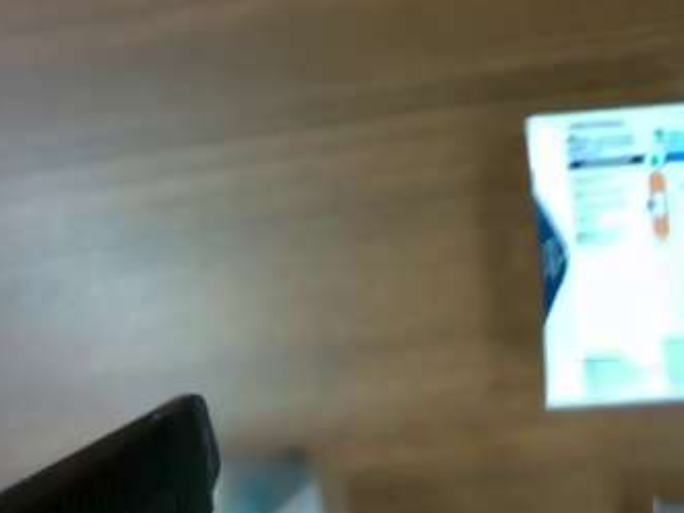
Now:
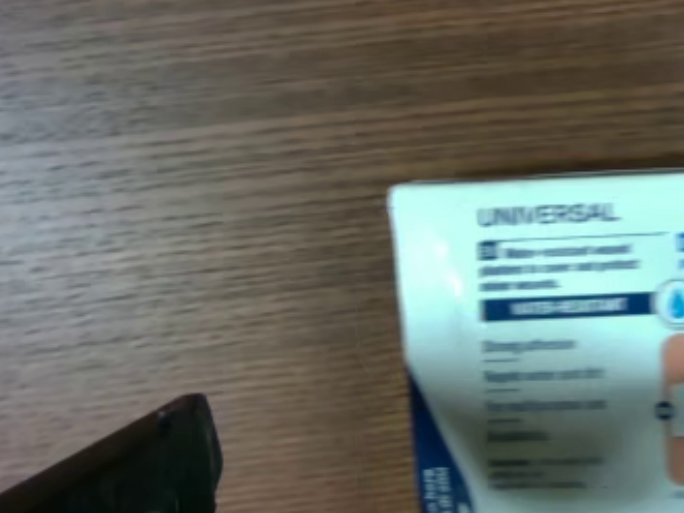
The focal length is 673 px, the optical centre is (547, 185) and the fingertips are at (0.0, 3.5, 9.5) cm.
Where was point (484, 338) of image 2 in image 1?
[570, 177]
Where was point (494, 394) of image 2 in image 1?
[576, 202]
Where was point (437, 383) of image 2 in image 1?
[549, 199]
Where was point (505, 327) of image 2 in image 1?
[579, 172]
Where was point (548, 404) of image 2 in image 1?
[599, 205]
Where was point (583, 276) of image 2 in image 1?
[612, 148]
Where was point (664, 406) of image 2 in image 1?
[650, 203]
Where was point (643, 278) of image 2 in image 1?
[639, 148]
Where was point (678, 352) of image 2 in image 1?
[655, 179]
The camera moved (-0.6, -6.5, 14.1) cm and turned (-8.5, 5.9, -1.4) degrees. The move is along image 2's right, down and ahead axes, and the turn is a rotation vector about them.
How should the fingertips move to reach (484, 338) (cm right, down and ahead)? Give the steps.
In image 1: (570, 177)
Lens distortion: small
With the camera's turn undone = (570, 177) rotated by (8.5, -5.9, 1.4) degrees = (502, 76)
Shift in y = 76 - 338 = -262 px
Pixels from centre = 76 - 185 = -109 px
Depth = (focal length * move down - pixels from centre * move ahead) / shift = (673 * (-6.5) - (-109) * 14.1) / (-262) = (-4374.5 - (-1536.9)) / (-262) = -2837.6 / (-262) = 10.8 cm
Right of the camera = (x - centre x) * depth / focal length = (484 - 547) * 10.8 / 673 = -1.0 cm
Down from the camera = (y - centre y) * depth / focal length = (338 - 185) * 10.8 / 673 = 2.5 cm
From the fingertips = (right, down, depth) - fingertips = (-1.0, 2.5, 10.8) - (0.0, 3.5, 9.5) = (-1.0, -1.0, 1.3) cm
Would closing now pinch that exact spot? no
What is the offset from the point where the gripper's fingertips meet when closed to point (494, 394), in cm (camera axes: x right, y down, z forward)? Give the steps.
In image 1: (576, 202)
Lens distortion: small
With the camera's turn undone = (576, 202) rotated by (8.5, -5.9, 1.4) degrees = (507, 101)
Shift in y = 101 - 394 = -293 px
Pixels from centre = 101 - 185 = -84 px
Depth = (focal length * move down - pixels from centre * move ahead) / shift = (673 * (-6.5) - (-84) * 14.1) / (-293) = (-4374.5 - (-1184.4)) / (-293) = -3190.1 / (-293) = 10.9 cm
Right of the camera = (x - centre x) * depth / focal length = (494 - 547) * 10.9 / 673 = -0.9 cm
Down from the camera = (y - centre y) * depth / focal length = (394 - 185) * 10.9 / 673 = 3.4 cm
From the fingertips = (right, down, depth) - fingertips = (-0.9, 3.4, 10.9) - (0.0, 3.5, 9.5) = (-0.9, -0.1, 1.4) cm
Would closing now pinch that exact spot? maybe
